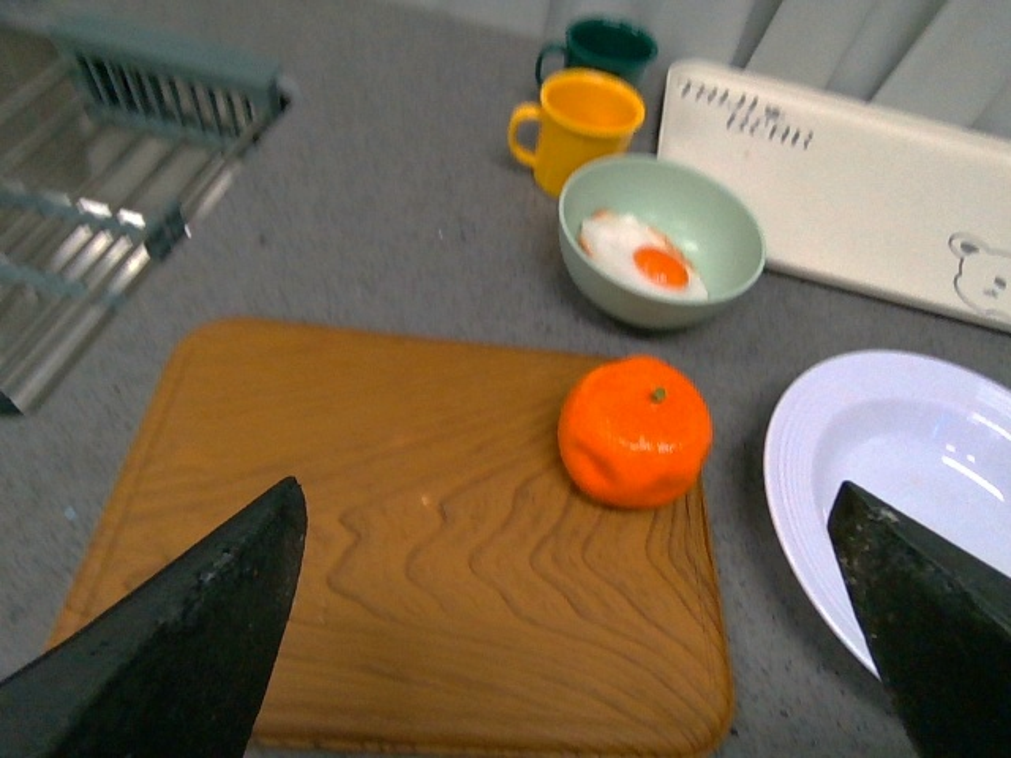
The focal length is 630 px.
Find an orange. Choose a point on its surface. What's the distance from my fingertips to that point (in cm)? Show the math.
Where the fingertips would meet: pixel (568, 503), depth: about 10.2 cm
Orange: pixel (634, 428), depth: about 29.3 cm
Forward = object depth - fingertip depth = 29.3 - 10.2 = 19.1 cm
Right of the fingertips: about 5.0 cm
Down from the fingertips: about 0.0 cm
Straight-line distance = sqrt(forward^2 + right^2 + down^2) = sqrt(19.1^2 + 5.0^2 + 0.0^2) = 19.7 cm
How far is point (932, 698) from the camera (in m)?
0.079
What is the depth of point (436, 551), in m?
0.305
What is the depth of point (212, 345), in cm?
36.1
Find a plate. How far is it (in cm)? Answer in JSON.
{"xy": [917, 474], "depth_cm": 37.8}
